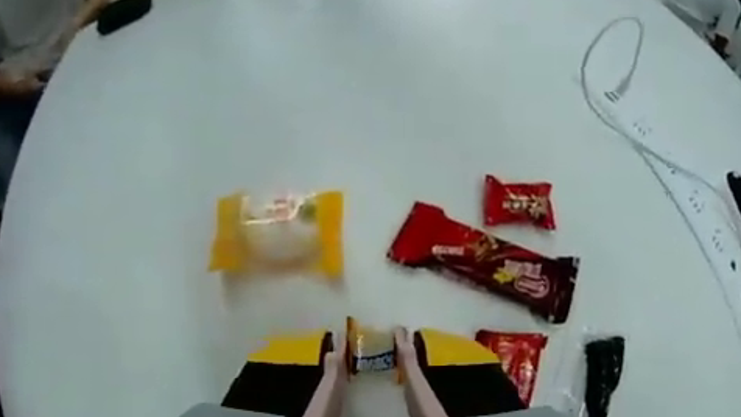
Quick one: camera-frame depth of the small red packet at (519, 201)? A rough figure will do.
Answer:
~7 in
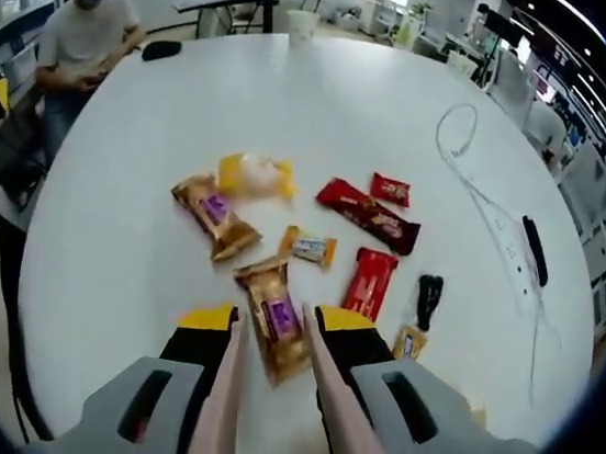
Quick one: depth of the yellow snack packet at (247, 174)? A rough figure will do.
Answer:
~8 in
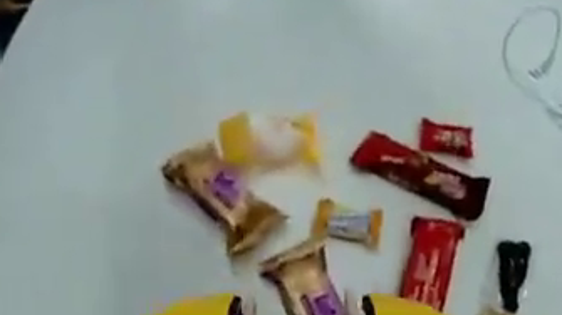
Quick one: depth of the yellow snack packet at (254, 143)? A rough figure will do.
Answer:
~9 in
